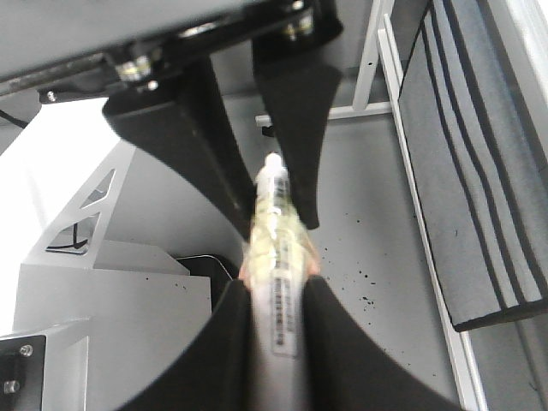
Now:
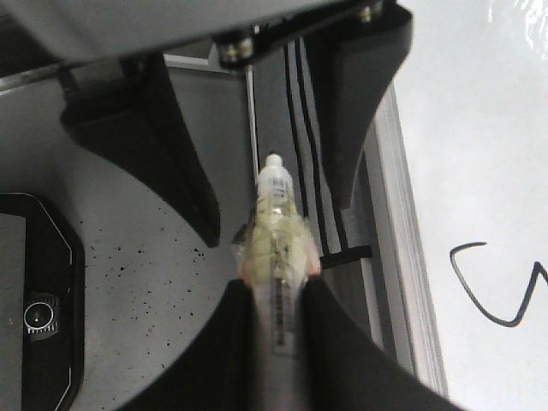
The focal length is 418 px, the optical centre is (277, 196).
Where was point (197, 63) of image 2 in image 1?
[341, 112]
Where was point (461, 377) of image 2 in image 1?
out of view
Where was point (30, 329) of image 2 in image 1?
hidden
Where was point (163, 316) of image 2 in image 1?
hidden
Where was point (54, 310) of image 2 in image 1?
hidden
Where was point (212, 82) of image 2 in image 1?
[359, 127]
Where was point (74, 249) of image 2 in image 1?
hidden
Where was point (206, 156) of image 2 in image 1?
[361, 200]
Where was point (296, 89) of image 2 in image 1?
[451, 118]
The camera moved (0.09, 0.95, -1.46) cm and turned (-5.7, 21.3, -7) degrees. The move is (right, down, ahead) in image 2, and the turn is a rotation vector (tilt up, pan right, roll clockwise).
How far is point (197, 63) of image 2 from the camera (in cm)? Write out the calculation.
Match in image 1: (341, 112)
Lens distortion: small
Corrected for the turn = (341, 112) rotated by (5.7, -21.3, 7) degrees = (196, 66)
Disparity in y = 66 - 63 = 3 px, too small to triangulate
Depth ≈ 115.2 cm
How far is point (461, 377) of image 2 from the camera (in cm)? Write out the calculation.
Match in image 1: out of view, so can't triangulate
Depth ≈ 27.4 cm
